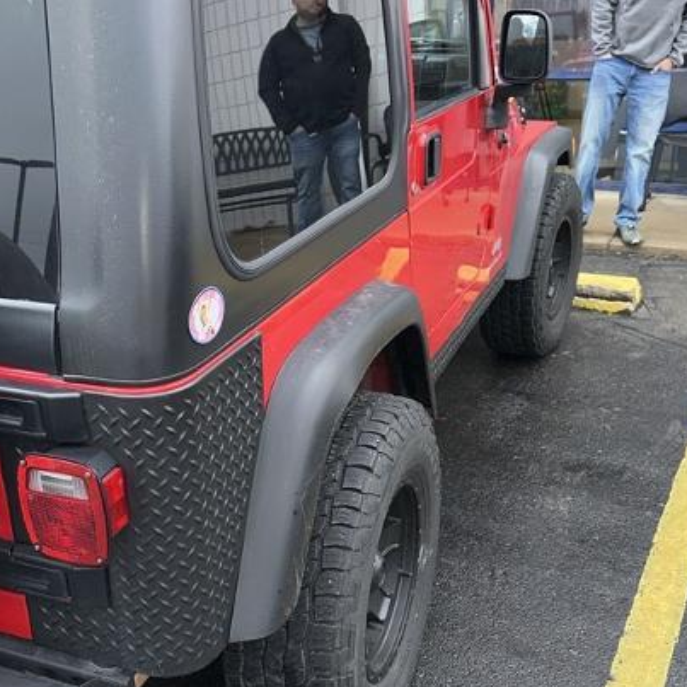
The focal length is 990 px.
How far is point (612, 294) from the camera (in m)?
5.543
